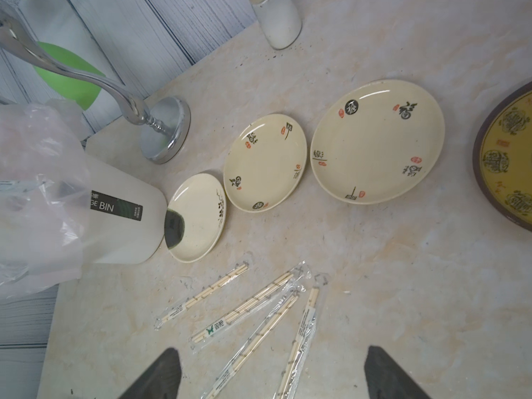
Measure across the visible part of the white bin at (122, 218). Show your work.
Real size ≈ 15.3 cm
Opposite edges: (126, 173), (127, 263)
Apparent size = sqrt((127 - 126)^2 + (263 - 173)^2) = 90 px
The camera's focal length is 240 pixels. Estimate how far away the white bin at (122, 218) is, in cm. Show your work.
Distance from the camera = focal length * real size / apparent size = 240 * 15.3 / 90 = 40.8 cm
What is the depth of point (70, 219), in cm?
30.6
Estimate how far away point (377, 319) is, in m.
0.258
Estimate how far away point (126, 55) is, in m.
0.549
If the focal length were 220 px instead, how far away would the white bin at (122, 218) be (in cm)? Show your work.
Distance from the camera = focal length * real size / apparent size = 220 * 15.3 / 90 = 37.4 cm
